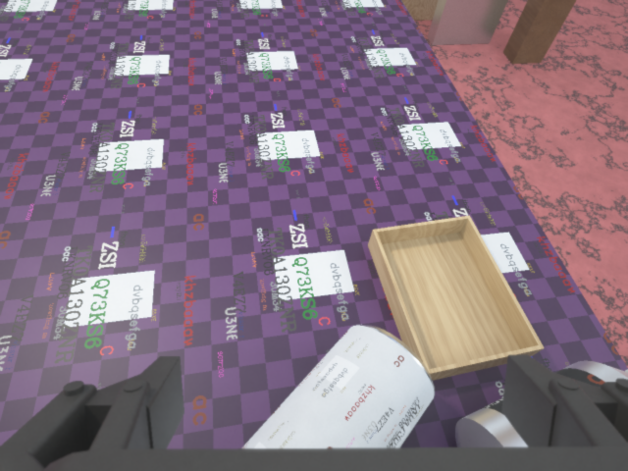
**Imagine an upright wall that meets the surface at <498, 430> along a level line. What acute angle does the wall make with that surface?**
Approximately 53°

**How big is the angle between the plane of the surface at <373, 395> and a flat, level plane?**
Approximately 8°

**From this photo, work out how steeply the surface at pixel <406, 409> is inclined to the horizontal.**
Approximately 44°

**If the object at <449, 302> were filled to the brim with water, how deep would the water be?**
Approximately 2.1 centimeters

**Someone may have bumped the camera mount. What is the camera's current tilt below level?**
Approximately 54°

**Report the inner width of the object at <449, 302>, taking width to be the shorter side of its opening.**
Approximately 8.4 centimeters

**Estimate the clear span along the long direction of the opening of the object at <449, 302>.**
Approximately 11.6 centimeters

